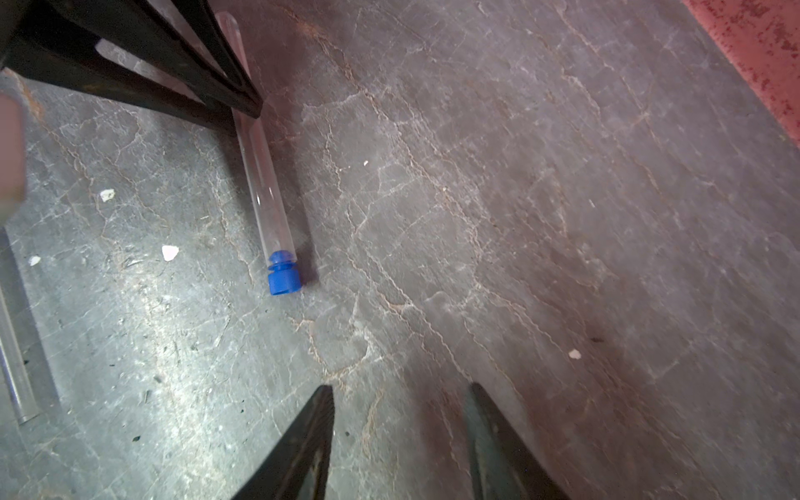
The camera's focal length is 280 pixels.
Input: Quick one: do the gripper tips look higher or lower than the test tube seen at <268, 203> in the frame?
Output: The gripper tips are lower in the frame.
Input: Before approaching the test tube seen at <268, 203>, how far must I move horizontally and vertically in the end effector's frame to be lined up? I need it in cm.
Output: The gripper should go 7.8 cm to the left and 3.3 cm up.
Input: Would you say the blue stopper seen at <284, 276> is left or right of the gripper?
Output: I'd say left.
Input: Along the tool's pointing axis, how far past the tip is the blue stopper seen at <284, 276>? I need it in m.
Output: About 0.063 m, forward only.
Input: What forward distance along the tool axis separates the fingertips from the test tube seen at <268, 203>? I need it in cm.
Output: Approx. 9.9 cm.
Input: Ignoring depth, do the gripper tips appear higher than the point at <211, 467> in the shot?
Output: Yes.
